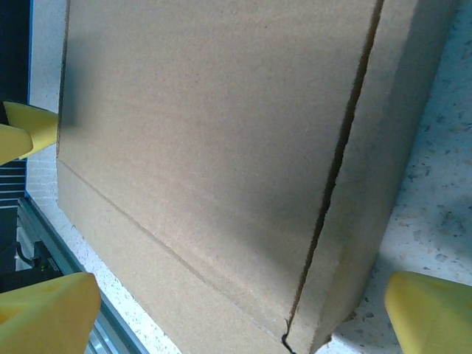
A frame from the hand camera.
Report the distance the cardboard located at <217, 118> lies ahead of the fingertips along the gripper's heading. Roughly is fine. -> 5 cm
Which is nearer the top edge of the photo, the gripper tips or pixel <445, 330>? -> The gripper tips
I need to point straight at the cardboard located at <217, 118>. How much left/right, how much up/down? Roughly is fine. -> Left 1 cm and up 4 cm
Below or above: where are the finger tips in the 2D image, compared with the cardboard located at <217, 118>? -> Below
